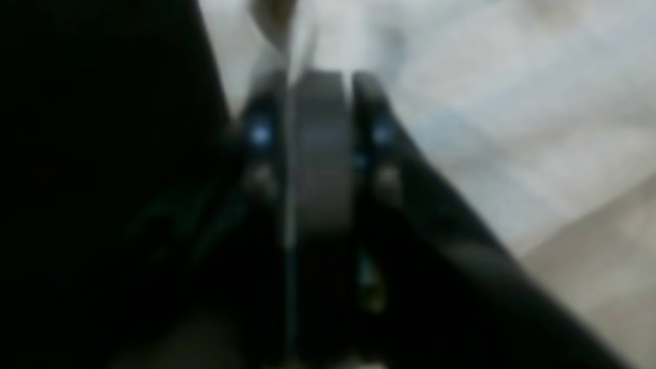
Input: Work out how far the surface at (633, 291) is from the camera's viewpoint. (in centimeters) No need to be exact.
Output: 17 centimeters
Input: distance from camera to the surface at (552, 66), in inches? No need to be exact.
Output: 6 inches
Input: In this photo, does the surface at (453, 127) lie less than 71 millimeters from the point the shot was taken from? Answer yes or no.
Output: No
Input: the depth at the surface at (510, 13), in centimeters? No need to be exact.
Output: 15 centimeters
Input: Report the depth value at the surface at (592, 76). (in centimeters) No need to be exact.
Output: 15 centimeters
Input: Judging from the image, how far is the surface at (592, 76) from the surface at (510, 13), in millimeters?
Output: 23 millimeters
